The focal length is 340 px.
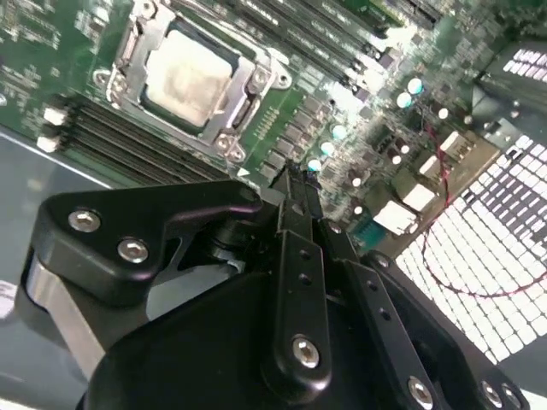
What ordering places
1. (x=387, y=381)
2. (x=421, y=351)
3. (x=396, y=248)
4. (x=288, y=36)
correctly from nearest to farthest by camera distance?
(x=387, y=381)
(x=421, y=351)
(x=288, y=36)
(x=396, y=248)

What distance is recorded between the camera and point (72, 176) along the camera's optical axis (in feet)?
0.728

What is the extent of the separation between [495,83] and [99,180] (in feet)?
0.817

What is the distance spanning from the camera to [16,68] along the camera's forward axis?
7.90 inches

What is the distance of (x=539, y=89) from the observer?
6.07 inches

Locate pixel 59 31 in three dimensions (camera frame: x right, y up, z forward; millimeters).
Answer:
(-120, 98, 190)

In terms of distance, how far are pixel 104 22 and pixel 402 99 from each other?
173 millimetres

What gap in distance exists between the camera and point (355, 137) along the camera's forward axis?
21.5 cm

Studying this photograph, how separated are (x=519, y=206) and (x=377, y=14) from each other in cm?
12.0

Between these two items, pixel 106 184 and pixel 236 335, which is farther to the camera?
pixel 106 184

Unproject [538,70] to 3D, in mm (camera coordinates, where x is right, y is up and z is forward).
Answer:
(126, 63, 158)

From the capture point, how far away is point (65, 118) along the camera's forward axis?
0.201 meters

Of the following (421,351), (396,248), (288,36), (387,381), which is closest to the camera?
(387,381)

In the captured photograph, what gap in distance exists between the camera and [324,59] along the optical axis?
0.627 ft

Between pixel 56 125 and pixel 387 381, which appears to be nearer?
pixel 387 381

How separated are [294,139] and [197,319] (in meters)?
0.161

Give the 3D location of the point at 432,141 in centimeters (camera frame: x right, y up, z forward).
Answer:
(9.9, 3.8, 20.8)

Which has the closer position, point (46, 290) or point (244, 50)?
point (46, 290)

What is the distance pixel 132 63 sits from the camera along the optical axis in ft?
0.628

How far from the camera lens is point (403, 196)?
0.206 metres

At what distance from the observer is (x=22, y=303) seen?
0.254 ft

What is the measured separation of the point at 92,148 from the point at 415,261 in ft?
0.710

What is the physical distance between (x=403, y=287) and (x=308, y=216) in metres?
0.039
